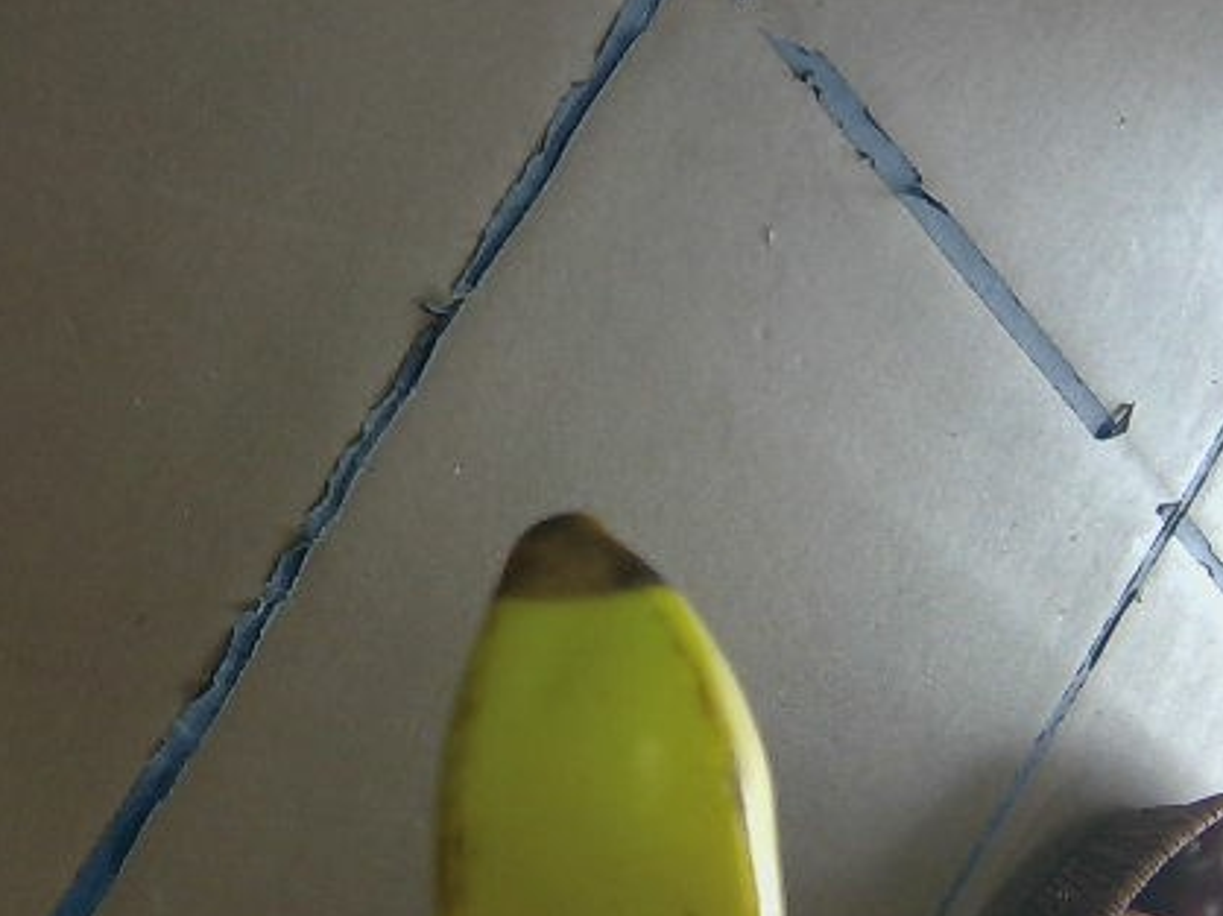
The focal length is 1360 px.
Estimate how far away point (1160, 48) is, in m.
0.456
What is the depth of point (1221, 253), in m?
0.529
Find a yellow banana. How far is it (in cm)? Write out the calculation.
Position in the image: (607, 856)
Opposite edges: (440, 813), (773, 813)
Span in the image = 773 - 440 = 333 px
Physical span: about 4.7 cm
Distance = focal length * physical span / span in the image = 1360 * 4.7 / 333 = 19.2 cm
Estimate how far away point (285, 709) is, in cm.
32.6
